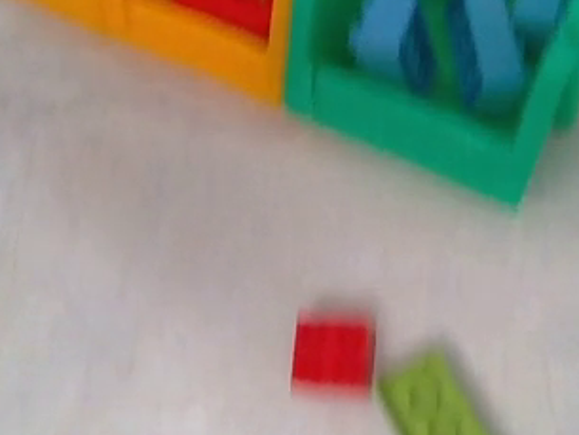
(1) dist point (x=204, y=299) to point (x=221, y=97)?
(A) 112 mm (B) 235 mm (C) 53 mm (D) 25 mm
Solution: A
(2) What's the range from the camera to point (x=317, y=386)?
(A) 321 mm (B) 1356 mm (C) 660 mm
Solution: A
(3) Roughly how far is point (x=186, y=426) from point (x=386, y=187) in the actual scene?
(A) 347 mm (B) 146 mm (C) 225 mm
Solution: B
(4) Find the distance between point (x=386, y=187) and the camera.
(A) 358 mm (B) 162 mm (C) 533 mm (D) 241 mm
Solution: A
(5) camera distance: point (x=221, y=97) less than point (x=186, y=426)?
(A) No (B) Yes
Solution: A
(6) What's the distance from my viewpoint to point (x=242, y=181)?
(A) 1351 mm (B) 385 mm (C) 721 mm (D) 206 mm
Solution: B
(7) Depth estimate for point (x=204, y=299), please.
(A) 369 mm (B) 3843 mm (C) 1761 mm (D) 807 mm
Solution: A
